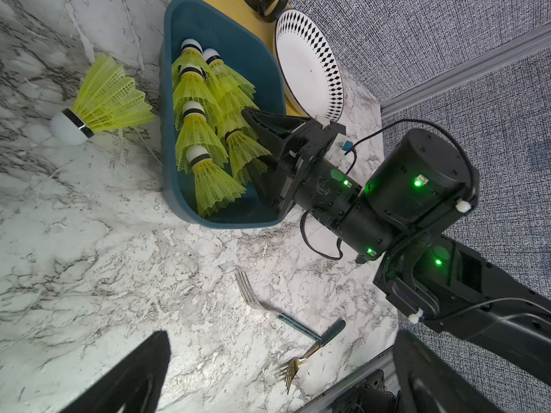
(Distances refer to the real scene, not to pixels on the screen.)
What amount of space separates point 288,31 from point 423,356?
51.6cm

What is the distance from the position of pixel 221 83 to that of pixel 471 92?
756mm

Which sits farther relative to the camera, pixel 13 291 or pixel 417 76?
pixel 417 76

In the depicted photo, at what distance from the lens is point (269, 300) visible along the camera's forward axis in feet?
1.162

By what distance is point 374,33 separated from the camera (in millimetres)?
589

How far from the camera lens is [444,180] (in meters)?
0.157

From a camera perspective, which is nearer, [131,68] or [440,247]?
[440,247]

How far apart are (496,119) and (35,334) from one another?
0.958m

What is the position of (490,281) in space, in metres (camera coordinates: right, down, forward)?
(0.177, 0.058, 0.188)

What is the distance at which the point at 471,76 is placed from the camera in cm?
66.9

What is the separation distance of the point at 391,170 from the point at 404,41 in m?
0.627

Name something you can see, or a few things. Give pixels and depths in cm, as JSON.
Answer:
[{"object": "storage box", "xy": [219, 39], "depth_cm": 30.8}, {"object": "shuttlecocks", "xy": [200, 118], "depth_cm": 26.9}]

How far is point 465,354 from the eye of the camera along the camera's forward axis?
599 mm

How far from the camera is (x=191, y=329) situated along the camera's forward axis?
0.270 metres

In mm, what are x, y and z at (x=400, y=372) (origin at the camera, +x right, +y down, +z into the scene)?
(47, 59, 86)

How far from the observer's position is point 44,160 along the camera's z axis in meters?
0.206

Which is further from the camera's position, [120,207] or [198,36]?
[198,36]

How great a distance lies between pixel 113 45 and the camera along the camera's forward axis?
256 mm
